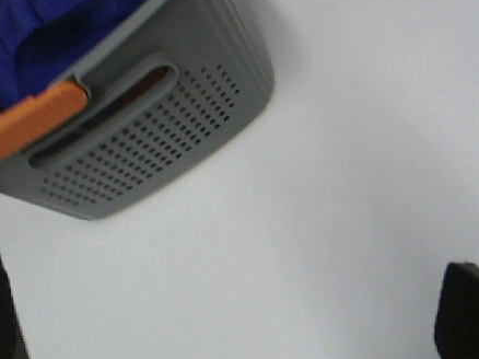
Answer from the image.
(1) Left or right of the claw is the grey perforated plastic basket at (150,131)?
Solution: left
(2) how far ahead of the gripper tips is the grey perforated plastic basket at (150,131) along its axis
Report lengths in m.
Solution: 0.287 meters
